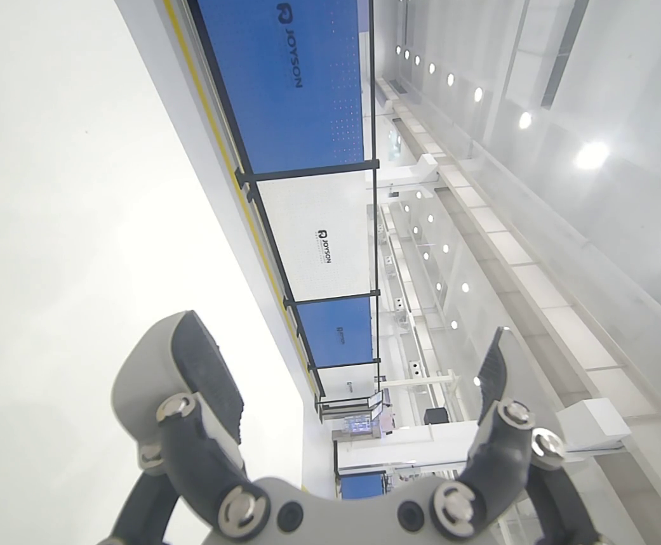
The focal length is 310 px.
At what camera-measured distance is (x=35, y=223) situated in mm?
218

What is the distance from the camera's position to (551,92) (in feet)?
13.67

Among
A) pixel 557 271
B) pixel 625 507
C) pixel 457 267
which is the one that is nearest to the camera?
pixel 625 507

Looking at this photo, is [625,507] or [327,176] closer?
[327,176]

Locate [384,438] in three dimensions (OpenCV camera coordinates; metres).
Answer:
(0.946, 2.930, 4.605)

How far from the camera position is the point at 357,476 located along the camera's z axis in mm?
4577

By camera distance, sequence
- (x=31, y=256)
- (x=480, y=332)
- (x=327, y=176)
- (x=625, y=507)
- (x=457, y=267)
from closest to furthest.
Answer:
(x=31, y=256), (x=327, y=176), (x=625, y=507), (x=480, y=332), (x=457, y=267)

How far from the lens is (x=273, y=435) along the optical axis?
61.2 cm

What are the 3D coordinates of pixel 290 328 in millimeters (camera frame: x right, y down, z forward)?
(-394, 573, 2818)

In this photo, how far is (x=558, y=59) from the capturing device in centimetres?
404.1

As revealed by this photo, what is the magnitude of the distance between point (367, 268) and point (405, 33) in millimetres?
9923

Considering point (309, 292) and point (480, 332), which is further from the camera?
point (480, 332)

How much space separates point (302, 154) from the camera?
2.22m

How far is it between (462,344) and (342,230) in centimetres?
499.5

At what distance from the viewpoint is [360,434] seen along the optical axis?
15.333ft

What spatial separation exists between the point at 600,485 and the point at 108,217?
16.386 ft

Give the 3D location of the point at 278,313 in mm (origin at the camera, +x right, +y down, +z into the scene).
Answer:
(-453, 374, 2514)

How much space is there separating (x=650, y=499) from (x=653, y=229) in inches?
112.14

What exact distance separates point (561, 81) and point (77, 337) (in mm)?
5675

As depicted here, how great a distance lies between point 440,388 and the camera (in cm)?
575.9

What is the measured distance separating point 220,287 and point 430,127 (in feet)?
28.40

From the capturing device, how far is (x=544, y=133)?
169.39 inches

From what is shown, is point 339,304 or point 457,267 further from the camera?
point 457,267
